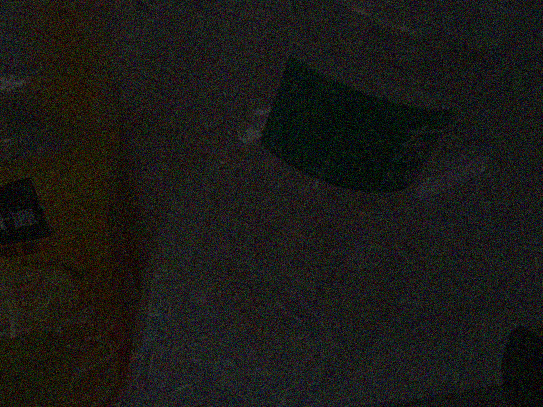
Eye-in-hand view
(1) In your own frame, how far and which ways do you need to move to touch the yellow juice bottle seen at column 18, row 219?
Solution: 7.1 centimeters to the left, 1.4 centimeters up, 3.1 centimeters forward
